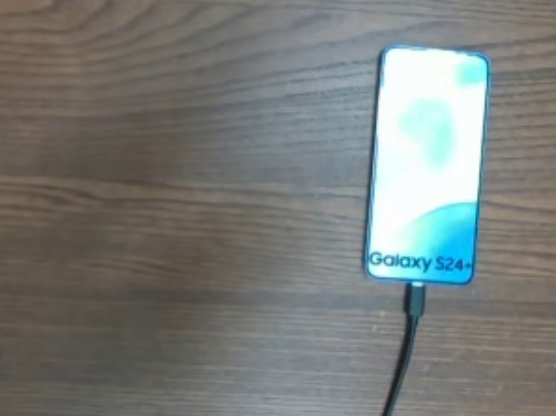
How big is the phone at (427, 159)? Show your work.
Physical size ≈ 15.8 cm
Opposite edges: (418, 282), (437, 48)
Size in the image = √((437 - 418)² + (282 - 48)²) = 235 px
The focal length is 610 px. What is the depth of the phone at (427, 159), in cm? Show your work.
Depth = focal length · physical size / size in the image = 610 · 15.8 / 235 = 41.0 cm
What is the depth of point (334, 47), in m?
0.418
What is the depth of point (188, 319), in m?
0.406
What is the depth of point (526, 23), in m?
0.429
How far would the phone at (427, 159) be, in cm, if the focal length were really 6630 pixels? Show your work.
Depth = focal length · physical size / size in the image = 6630 · 15.8 / 235 = 445.8 cm
